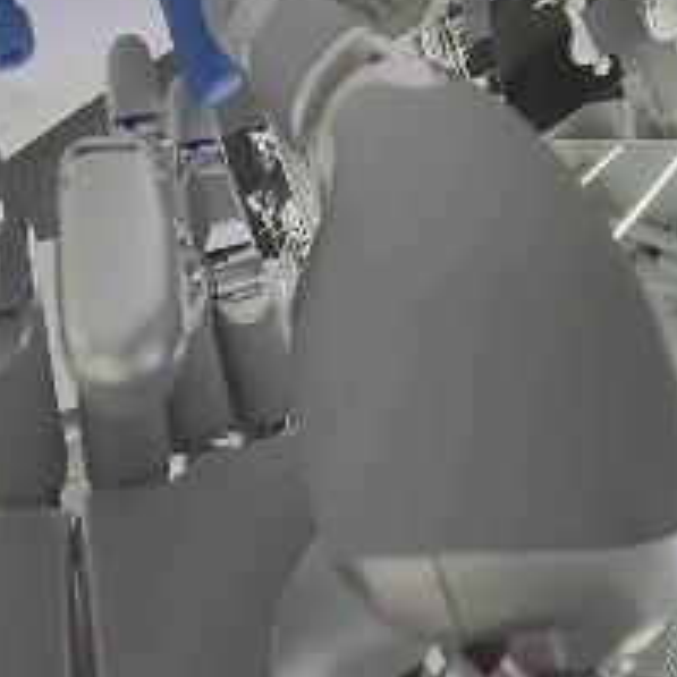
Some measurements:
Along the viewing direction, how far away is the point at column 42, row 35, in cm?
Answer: 11.7 centimetres
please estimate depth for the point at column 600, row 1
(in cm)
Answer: 183.2 centimetres
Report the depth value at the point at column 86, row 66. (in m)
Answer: 0.163 metres
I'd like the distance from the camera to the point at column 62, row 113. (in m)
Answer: 0.196 metres
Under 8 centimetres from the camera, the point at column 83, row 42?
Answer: no
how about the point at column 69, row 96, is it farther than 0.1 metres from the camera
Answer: yes
